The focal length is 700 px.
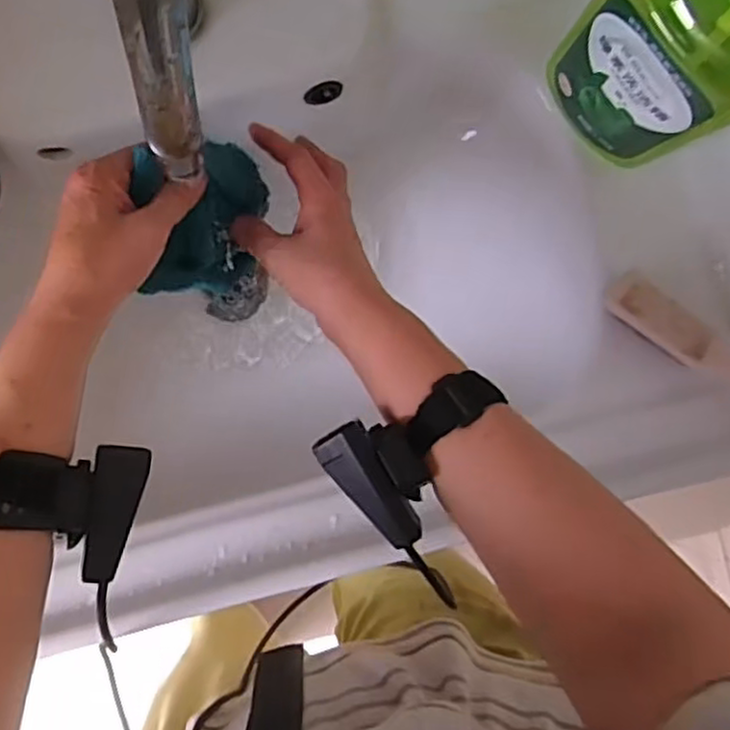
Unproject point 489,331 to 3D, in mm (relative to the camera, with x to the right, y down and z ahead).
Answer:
(106, -32, 614)

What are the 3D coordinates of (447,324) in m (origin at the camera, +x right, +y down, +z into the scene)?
(0.073, -0.039, 0.633)

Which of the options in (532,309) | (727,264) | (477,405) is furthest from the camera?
(532,309)

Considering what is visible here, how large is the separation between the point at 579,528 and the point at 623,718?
3.06 inches

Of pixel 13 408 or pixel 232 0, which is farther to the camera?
pixel 232 0

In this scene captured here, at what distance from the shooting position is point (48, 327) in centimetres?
34.5

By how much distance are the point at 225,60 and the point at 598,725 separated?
0.465 m

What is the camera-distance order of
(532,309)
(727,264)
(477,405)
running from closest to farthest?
1. (477,405)
2. (727,264)
3. (532,309)

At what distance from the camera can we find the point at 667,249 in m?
0.535

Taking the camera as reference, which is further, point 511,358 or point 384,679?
point 511,358

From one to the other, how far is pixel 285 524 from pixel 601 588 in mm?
243

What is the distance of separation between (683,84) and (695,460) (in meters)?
0.269

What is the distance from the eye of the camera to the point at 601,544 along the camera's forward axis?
329mm

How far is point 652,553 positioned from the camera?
329mm

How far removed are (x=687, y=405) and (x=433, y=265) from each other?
0.232 meters

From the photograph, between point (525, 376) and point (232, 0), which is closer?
point (232, 0)

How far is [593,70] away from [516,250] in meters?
0.185

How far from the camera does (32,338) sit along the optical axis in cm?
34.2

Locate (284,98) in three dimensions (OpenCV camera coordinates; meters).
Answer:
(-0.063, -0.208, 0.526)

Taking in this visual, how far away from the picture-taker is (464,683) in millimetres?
434

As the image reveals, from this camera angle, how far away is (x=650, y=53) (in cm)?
36.1

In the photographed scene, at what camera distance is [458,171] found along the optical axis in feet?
1.949

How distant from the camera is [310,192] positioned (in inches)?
16.63
